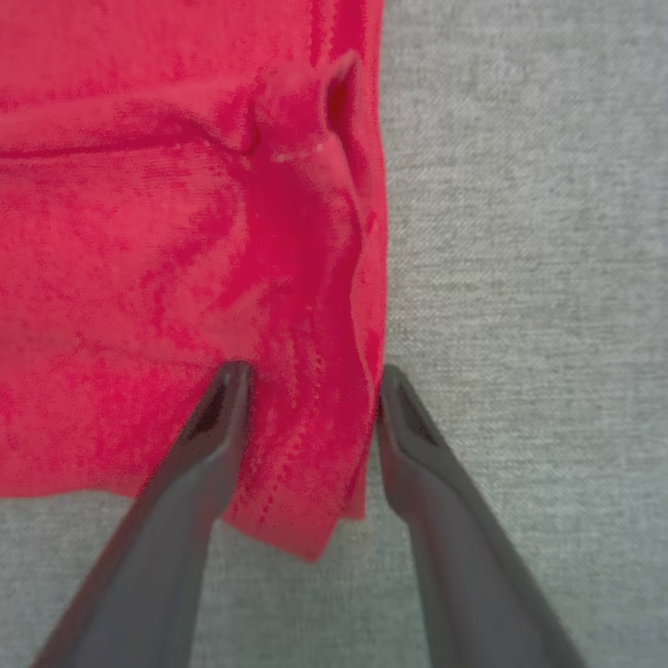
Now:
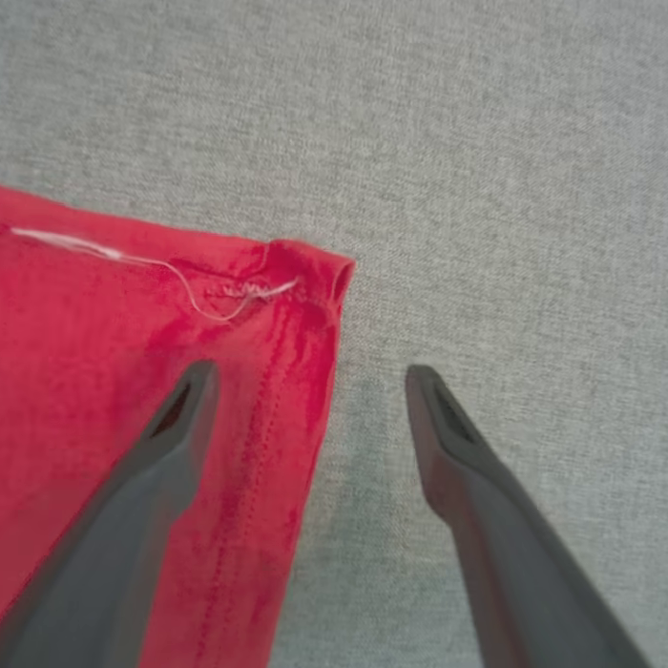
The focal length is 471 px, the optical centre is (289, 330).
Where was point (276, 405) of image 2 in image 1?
moved
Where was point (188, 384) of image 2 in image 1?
on the gripper
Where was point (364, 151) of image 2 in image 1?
out of view
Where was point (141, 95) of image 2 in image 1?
out of view
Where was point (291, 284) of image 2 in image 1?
moved
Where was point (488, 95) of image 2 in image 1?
out of view
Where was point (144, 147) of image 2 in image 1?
out of view
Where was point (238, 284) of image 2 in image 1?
moved
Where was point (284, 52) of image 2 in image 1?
out of view
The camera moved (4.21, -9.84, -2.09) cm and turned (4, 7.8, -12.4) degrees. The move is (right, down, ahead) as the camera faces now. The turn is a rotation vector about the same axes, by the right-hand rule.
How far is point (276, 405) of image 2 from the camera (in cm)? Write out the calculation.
Match in image 1: it moved, so can't triangulate
Depth: about 11.7 cm
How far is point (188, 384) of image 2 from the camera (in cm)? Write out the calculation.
Match in image 1: it moves with the camera, so can't triangulate
Depth: about 9.3 cm
